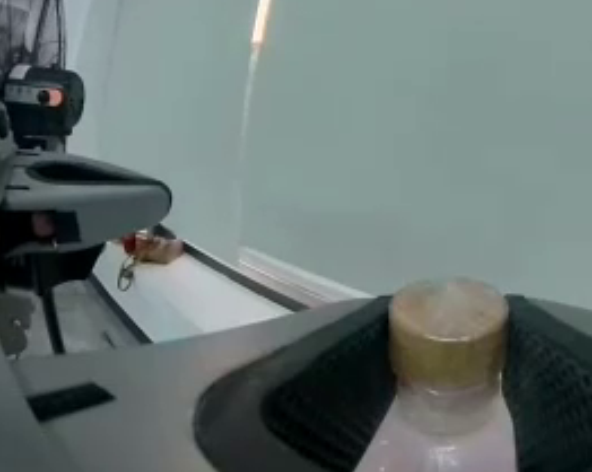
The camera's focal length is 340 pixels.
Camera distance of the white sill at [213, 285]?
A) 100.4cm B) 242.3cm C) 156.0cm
C) 156.0cm
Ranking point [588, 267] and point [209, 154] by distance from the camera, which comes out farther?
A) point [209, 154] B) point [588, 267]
A) point [209, 154]
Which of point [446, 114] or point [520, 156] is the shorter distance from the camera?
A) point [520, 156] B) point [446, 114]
A) point [520, 156]
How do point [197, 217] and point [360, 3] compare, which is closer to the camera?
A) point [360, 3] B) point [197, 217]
A) point [360, 3]
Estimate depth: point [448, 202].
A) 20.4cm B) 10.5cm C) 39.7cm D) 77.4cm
D) 77.4cm
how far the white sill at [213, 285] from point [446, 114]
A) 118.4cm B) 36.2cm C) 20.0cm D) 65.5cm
A) 118.4cm
